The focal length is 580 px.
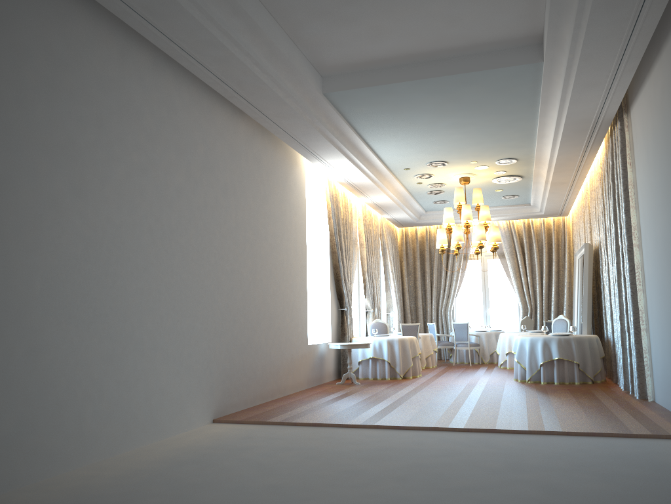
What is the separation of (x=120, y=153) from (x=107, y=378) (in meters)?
2.18

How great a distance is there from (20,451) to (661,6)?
6.77 meters

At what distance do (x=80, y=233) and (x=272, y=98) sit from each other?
332cm

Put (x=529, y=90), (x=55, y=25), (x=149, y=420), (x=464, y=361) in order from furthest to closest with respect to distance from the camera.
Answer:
(x=464, y=361), (x=529, y=90), (x=149, y=420), (x=55, y=25)

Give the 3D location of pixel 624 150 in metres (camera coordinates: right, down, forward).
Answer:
(4.30, -1.51, 8.65)

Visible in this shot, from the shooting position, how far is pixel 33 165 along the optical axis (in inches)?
185

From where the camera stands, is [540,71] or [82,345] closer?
[82,345]

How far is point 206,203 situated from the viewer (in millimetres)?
7321

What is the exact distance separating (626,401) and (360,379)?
5.19 meters

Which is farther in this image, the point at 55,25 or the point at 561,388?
the point at 561,388

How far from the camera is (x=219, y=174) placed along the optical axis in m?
7.69

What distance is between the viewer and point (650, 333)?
314 inches

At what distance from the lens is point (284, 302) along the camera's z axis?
31.4ft

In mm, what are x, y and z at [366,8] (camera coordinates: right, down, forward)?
(341, -2661, 6368)

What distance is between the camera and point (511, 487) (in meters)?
4.16

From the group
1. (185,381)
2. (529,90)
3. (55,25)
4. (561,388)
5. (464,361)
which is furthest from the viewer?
(464,361)

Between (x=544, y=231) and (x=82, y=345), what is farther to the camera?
(x=544, y=231)

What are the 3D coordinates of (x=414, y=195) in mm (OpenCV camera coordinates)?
(2010, -1427, 14796)

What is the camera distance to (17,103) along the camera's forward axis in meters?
4.58

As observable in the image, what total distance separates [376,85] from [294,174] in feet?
9.61

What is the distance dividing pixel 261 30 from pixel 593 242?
8.85 m

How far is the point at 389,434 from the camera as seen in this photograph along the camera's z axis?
6228mm

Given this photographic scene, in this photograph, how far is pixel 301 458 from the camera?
519 cm
